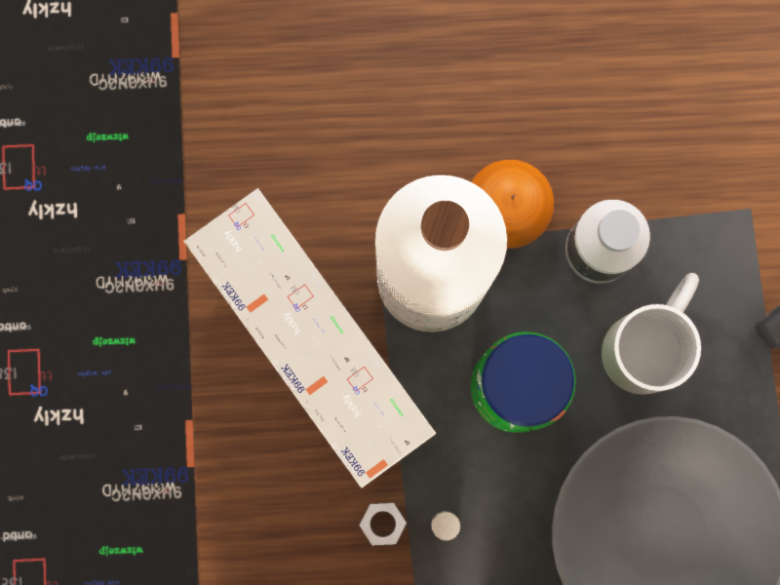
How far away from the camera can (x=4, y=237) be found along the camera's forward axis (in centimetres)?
230.3

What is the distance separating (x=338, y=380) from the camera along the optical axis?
3.498 ft

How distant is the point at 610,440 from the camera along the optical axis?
1294 mm

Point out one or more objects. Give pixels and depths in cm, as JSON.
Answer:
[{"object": "nut", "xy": [391, 536], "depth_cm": 131.3}, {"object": "bottle", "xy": [438, 252], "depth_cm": 106.0}]

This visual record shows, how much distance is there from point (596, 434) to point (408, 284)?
30.4cm

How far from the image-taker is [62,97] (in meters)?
2.323

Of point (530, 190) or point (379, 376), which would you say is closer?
point (379, 376)

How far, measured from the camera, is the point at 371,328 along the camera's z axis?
134.6 centimetres

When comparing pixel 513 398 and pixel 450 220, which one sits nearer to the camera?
pixel 450 220

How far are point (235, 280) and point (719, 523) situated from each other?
0.480 metres

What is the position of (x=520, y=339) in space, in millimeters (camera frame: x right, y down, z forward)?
(96, 35, 1227)

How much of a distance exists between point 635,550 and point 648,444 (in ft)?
0.282

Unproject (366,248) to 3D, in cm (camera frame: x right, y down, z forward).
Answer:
(-1.9, -3.6, 135.3)

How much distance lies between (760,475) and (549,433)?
168 mm

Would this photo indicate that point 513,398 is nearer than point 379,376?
No

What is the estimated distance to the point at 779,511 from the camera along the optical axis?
1.283m

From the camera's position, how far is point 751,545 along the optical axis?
51.55 inches

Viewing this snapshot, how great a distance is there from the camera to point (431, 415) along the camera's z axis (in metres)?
1.339
